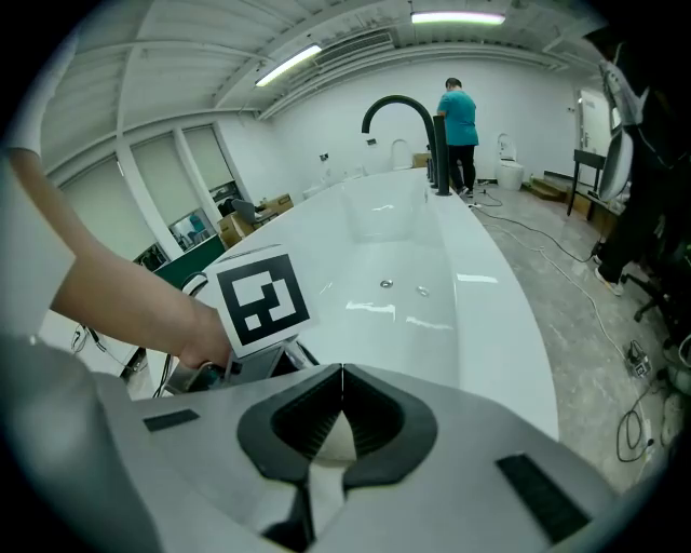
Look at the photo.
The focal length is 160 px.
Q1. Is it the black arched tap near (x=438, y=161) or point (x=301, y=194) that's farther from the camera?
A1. Point (x=301, y=194)

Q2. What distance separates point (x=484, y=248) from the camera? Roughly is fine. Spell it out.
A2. Sixteen centimetres

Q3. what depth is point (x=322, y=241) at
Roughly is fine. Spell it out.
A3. Ninety-five centimetres

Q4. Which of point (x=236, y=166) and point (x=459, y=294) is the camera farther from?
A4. Point (x=236, y=166)

